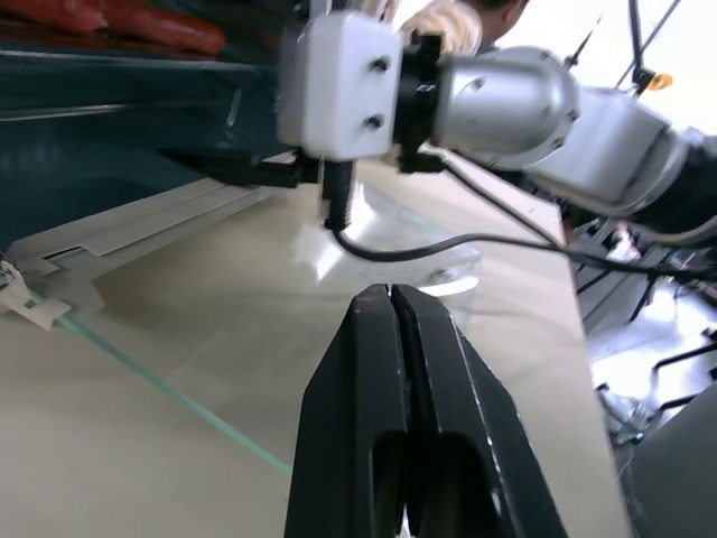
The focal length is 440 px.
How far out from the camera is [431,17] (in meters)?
0.927

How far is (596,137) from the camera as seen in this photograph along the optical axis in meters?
0.231

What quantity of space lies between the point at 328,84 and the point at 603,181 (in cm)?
17.2

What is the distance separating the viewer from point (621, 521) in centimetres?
22.1

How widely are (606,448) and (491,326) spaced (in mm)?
102

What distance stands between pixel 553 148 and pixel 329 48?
133mm

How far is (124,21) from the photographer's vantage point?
22.9cm

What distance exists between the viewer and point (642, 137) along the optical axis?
232mm

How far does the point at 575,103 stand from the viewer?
212mm

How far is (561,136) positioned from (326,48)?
0.132m

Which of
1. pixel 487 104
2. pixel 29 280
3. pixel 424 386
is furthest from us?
pixel 487 104

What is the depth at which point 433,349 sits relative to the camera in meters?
0.069

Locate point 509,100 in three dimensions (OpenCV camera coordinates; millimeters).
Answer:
(71, -81, 204)

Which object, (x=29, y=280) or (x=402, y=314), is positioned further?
(x=29, y=280)

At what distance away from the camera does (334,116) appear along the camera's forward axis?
16.6cm

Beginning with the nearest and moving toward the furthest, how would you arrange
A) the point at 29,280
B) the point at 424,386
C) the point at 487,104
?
the point at 424,386
the point at 29,280
the point at 487,104

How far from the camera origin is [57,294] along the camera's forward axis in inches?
5.89

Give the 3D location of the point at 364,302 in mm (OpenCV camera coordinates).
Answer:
(1, 6, 81)

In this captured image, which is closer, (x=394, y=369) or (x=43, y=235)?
(x=394, y=369)

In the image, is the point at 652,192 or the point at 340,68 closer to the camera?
the point at 340,68

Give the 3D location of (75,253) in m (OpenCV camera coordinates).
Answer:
(-0.106, -0.007, 0.163)
